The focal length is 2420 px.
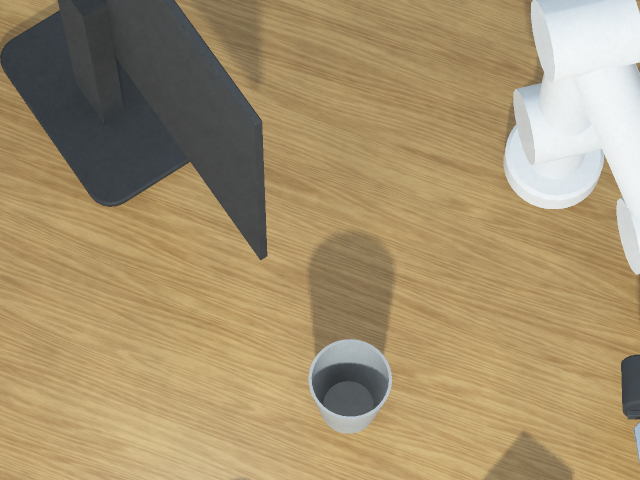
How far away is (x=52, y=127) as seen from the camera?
2523mm

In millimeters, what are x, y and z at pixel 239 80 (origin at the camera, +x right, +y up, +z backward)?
(-85, 168, -2553)

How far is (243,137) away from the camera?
2067 mm

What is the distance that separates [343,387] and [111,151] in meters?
0.349

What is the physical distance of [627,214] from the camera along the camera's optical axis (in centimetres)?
236.9

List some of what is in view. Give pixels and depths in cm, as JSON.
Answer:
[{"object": "cup", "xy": [349, 384], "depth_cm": 244.1}]

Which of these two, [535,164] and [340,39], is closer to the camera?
[535,164]

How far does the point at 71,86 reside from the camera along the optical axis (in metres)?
2.538

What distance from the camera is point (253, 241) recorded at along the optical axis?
2306mm

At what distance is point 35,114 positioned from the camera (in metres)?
2.529

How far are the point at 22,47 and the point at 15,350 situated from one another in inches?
13.01

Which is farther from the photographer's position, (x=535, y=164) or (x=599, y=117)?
(x=535, y=164)

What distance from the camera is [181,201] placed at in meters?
2.508

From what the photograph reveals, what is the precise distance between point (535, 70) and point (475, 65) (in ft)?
0.209

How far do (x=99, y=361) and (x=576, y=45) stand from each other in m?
0.611

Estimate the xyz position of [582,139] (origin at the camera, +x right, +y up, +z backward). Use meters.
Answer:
(0.258, 0.099, -2.373)

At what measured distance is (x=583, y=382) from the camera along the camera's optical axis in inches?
96.37
